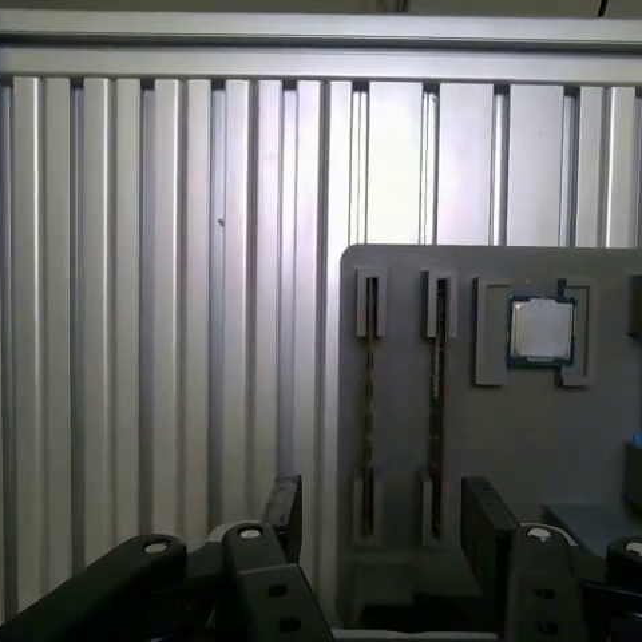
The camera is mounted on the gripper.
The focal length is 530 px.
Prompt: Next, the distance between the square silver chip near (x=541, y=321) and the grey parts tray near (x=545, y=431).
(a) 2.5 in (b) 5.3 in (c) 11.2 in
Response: (a)

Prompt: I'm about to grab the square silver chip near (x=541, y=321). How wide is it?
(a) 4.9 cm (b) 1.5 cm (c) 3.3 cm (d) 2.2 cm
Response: (c)

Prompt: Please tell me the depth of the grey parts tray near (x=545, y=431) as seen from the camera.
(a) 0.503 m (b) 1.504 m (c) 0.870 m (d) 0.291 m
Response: (d)

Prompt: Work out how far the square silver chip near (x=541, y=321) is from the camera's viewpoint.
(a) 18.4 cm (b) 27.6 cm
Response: (b)

